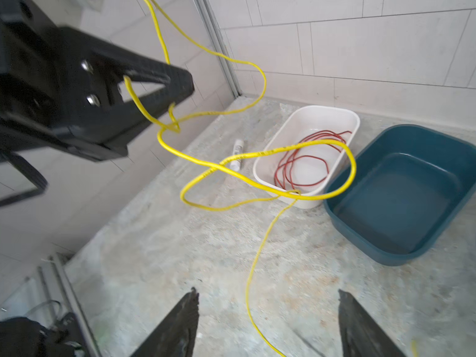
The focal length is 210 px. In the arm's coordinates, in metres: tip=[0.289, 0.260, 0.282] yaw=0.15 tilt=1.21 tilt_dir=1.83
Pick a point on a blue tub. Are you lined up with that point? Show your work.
Blue tub: at (398, 195)
Spot straight below the gripper: below the picture
Gap right in the picture: about 0.187 m
Gap up in the picture: about 0.220 m
Picture right, in the arm's axes = (cos(yaw), sin(yaw)) = (cos(0.15), sin(0.15)) = (0.989, 0.149)
Picture up, in the arm's axes = (-sin(yaw), cos(yaw)) = (-0.149, 0.989)
Move = gap right * picture right + gap up * picture up = 0.187 * (0.989, 0.149) + 0.220 * (-0.149, 0.989) = (0.152, 0.245) m
Target = tip + move = (0.289, 0.260) + (0.152, 0.245) = (0.441, 0.505) m
Length of the move = sqrt(0.152^2 + 0.245^2) = 0.288 m
Lined up (within 0.02 m)? 0.288 >= 0.02, so no
